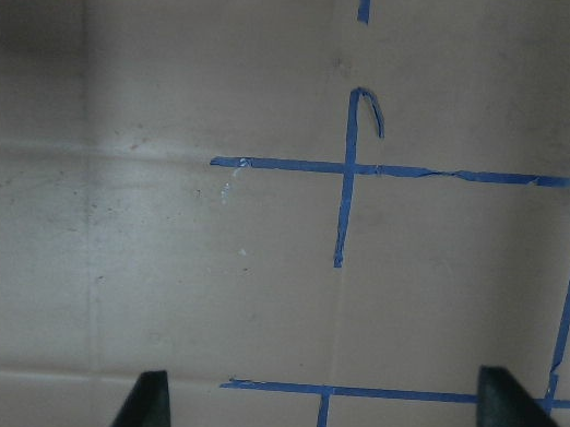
Query: I'm trying to figure out if pixel (186, 406) or pixel (212, 131) is closer to the camera. Which?
Result: Pixel (212, 131).
Query: How far is pixel (13, 299) from me, looking through this camera?
Result: 20.6 inches.
Query: What distance is pixel (547, 9) from the camera at?
Result: 17.7 inches.
Query: From where this photo was taken, how far away is pixel (204, 213)?
Result: 19.7 inches.
Query: 10 inches: is pixel (203, 37) farther than that from the camera? Return a boolean.
Result: True
Query: Let me know the depth of pixel (553, 60).
Result: 18.1 inches.
